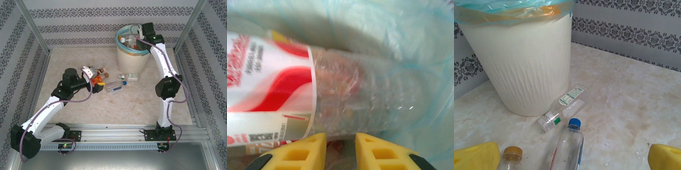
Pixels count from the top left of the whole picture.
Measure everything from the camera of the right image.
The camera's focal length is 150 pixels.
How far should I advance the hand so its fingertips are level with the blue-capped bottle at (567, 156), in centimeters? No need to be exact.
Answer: It's 19 cm.
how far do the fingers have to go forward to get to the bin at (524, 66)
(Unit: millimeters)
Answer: It's 246 mm.
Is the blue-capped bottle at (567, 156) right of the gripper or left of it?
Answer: I'd say left.
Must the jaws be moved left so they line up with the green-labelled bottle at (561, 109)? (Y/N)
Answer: Y.
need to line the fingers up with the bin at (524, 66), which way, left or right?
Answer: The bin at (524, 66)? left.
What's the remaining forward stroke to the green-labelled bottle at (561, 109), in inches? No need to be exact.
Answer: Around 11 in to go.
